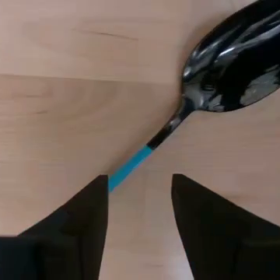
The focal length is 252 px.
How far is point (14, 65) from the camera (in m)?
0.124
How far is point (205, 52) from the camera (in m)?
0.107
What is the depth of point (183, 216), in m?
0.090
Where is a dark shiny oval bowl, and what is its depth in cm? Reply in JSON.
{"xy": [230, 66], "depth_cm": 10.7}
